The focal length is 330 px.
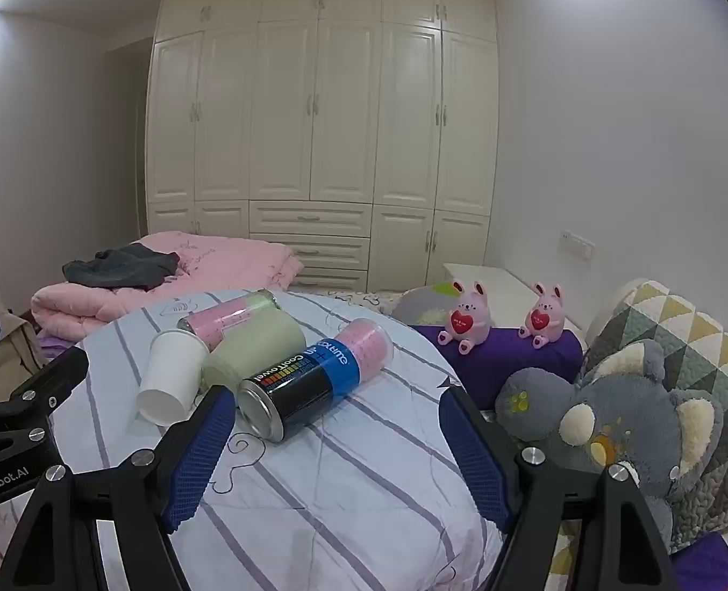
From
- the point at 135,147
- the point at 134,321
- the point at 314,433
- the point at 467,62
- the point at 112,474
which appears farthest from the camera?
the point at 135,147

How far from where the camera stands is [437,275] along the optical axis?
218.0cm

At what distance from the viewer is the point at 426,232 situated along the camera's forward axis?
6.820 ft

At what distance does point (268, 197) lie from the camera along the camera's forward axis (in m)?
1.968

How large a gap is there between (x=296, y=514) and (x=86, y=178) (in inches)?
132.55

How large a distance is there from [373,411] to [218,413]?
24.7 centimetres

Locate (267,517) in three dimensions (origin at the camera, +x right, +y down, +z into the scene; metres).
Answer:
(-0.066, 0.160, 0.193)

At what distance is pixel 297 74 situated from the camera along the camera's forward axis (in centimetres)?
168.3

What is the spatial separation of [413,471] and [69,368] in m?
0.258

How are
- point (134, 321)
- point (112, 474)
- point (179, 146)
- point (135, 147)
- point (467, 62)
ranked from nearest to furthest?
1. point (112, 474)
2. point (134, 321)
3. point (467, 62)
4. point (179, 146)
5. point (135, 147)

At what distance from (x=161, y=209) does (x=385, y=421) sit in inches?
90.02

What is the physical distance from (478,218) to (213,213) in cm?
173.8

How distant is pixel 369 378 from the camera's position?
377mm

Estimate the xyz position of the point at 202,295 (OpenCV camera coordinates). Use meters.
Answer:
(-0.294, -0.001, 0.557)

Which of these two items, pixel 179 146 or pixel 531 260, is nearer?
pixel 531 260

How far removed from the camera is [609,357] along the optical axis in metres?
0.604

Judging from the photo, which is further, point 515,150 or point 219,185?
point 219,185

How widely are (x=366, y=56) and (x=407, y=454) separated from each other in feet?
6.964

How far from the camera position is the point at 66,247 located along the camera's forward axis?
6.520 ft

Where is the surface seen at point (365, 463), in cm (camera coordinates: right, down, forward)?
(0.3, 14.2, 25.6)

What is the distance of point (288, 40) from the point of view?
158.4cm

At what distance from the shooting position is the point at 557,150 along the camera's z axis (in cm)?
122.1

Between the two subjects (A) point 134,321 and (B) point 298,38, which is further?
(B) point 298,38
